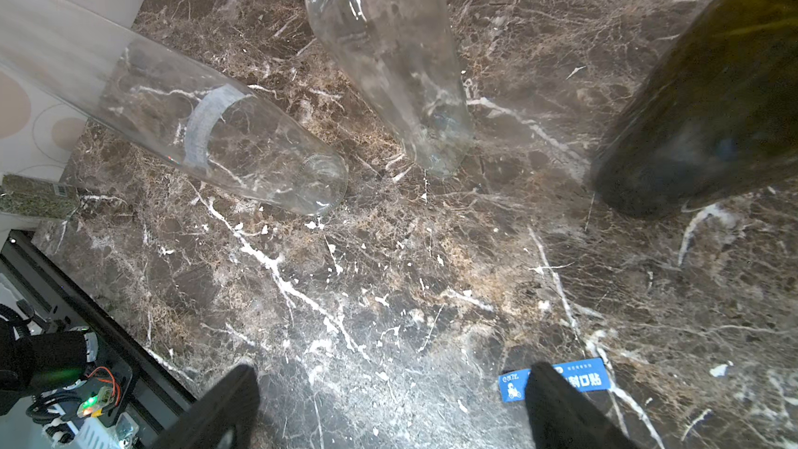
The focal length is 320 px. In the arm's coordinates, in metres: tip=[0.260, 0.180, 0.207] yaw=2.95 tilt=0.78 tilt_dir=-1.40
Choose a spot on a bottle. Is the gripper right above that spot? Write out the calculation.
Bottle: at (732, 119)
Spot straight below the gripper: (468, 321)
Error right in the image ≈ 0.123 m
Error up in the image ≈ 0.086 m
Image right, in the arm's axes = (cos(yaw), sin(yaw)) = (cos(2.95), sin(2.95)) = (-0.982, 0.190)
Image up, in the arm's axes = (-sin(yaw), cos(yaw)) = (-0.190, -0.982)
Move = error right × image right + error up × image up = 0.123 × (-0.982, 0.190) + 0.086 × (-0.190, -0.982) = (-0.137, -0.061) m
Goal = tip + move = (0.260, 0.180) + (-0.137, -0.061) = (0.123, 0.119) m
Length of the move = √((-0.137)² + (-0.061)²) = 0.150 m
Lined up (within 0.02 m)? 0.150 ≥ 0.02, so no
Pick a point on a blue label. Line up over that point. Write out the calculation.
Blue label: at (585, 373)
Spot straight below the gripper: (468, 321)
Error right in the image ≈ 0.086 m
Error up in the image ≈ -0.032 m
Image right, in the arm's axes = (cos(yaw), sin(yaw)) = (cos(2.95), sin(2.95)) = (-0.982, 0.190)
Image up, in the arm's axes = (-sin(yaw), cos(yaw)) = (-0.190, -0.982)
Move = error right × image right + error up × image up = 0.086 × (-0.982, 0.190) + (-0.032) × (-0.190, -0.982) = (-0.078, 0.048) m
Goal = tip + move = (0.260, 0.180) + (-0.078, 0.048) = (0.182, 0.228) m
Length of the move = √((-0.078)² + 0.048²) = 0.092 m
Lined up before moving (within 0.02 m)? 0.092 ≥ 0.02, so no
